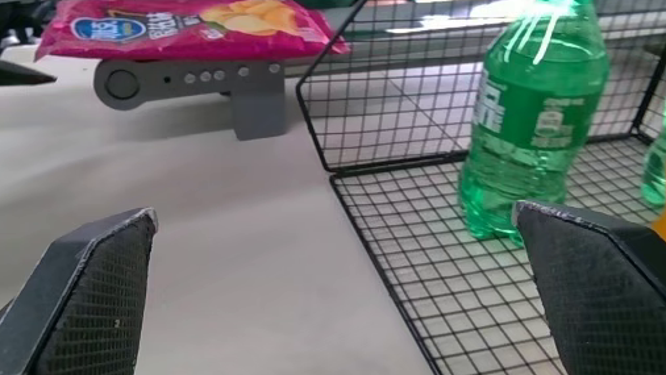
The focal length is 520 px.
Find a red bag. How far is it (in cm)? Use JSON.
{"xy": [142, 29], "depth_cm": 40.7}
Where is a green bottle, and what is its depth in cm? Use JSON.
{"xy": [546, 66], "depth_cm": 26.3}
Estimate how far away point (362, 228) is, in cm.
33.1
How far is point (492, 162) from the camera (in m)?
0.30
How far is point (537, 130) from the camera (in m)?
0.27
